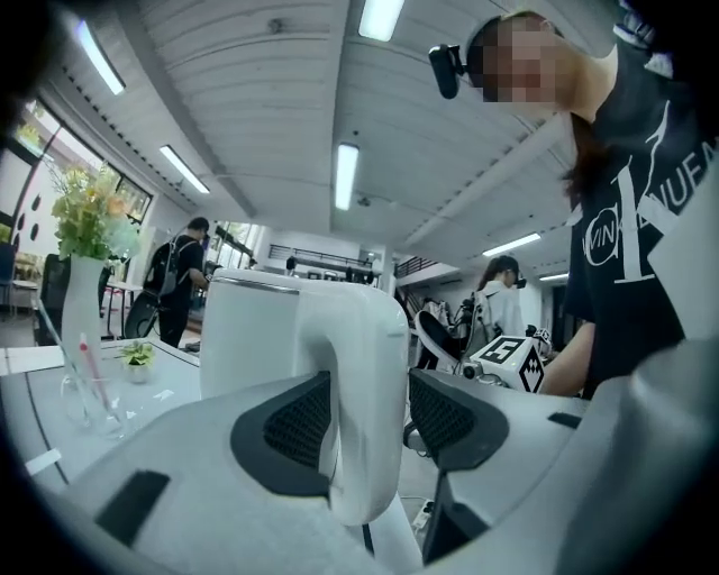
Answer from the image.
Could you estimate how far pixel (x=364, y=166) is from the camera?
It's roughly 2.02m from the lens.
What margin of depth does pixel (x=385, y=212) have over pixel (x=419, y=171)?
It's 1.10m deeper.
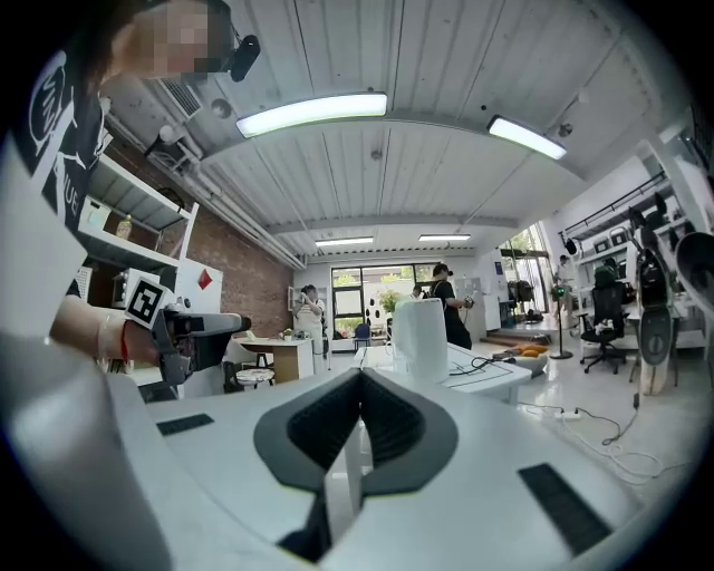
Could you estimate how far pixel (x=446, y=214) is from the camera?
It's roughly 3.07m from the lens.
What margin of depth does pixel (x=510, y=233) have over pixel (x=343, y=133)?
It's 1.83m deeper.
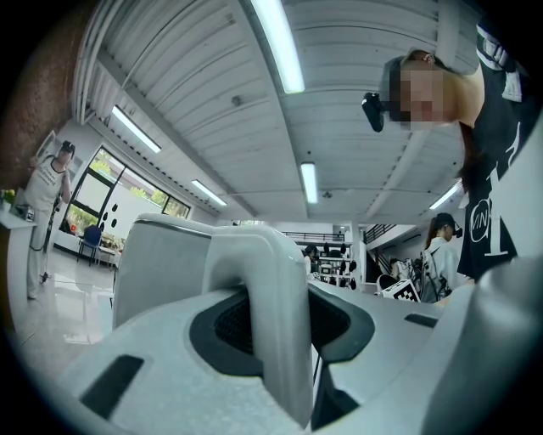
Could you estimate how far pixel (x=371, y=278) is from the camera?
It's roughly 4.84m from the lens.
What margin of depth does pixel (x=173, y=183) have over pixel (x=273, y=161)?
It's 1.07m deeper.
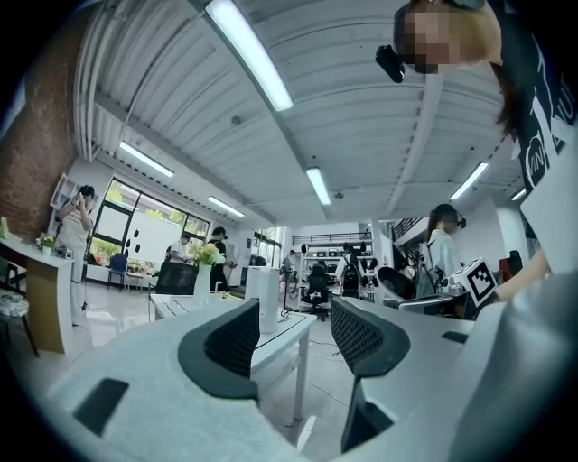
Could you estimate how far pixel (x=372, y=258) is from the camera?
It's roughly 2.98m from the lens.
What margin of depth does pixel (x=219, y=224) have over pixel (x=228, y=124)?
It's 3.21m deeper.
